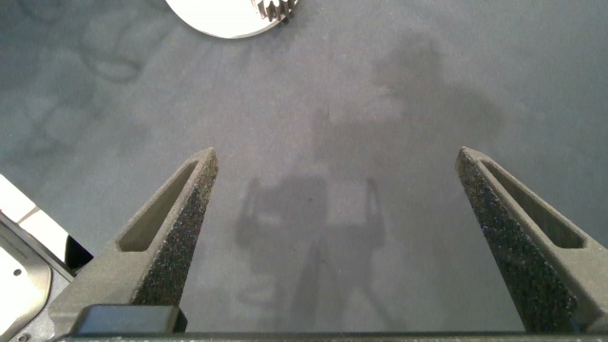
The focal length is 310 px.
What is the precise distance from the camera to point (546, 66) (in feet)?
0.934

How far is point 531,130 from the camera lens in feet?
0.930

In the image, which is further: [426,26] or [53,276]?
[53,276]

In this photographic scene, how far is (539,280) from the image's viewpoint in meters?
0.079

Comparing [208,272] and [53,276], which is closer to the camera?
[208,272]

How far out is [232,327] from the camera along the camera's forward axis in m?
0.281

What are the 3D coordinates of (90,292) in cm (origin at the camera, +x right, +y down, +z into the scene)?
(-4.9, 2.7, 6.8)

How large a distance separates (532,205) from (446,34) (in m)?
0.244

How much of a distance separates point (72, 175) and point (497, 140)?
15.54 inches

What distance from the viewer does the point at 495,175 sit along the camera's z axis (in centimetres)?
10.7

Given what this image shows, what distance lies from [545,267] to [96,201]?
0.329m

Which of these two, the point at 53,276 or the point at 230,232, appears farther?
the point at 53,276

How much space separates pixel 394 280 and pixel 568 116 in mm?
222

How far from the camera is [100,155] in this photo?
11.17 inches

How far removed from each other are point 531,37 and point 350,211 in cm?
23.4

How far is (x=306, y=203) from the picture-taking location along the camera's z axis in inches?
11.13

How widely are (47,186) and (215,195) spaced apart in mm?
157

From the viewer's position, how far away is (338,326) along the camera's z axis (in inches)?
11.05

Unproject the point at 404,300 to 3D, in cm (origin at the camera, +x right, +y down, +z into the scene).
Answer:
(8.8, 11.8, 28.1)

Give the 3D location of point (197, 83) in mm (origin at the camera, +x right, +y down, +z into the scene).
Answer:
(-103, -82, 284)

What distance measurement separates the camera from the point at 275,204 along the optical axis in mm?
283
